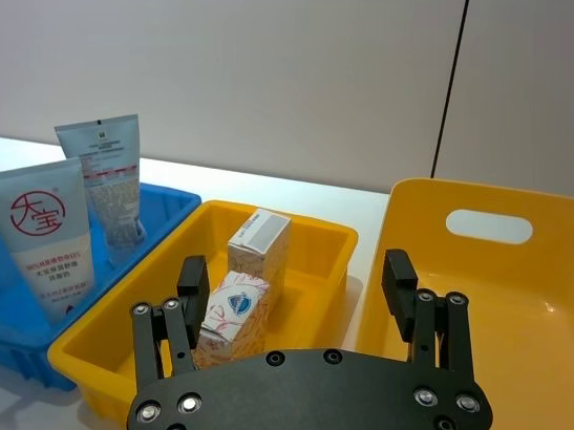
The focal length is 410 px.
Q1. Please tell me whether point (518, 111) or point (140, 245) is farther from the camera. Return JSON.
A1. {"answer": "point (518, 111)"}

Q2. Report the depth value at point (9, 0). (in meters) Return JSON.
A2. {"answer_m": 0.624}

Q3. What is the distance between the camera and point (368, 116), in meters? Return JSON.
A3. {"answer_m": 0.575}

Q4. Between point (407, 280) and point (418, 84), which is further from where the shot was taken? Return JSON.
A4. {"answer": "point (418, 84)"}

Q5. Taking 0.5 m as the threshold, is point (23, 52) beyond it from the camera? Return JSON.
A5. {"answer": true}

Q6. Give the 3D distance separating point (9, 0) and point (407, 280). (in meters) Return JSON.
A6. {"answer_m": 0.752}

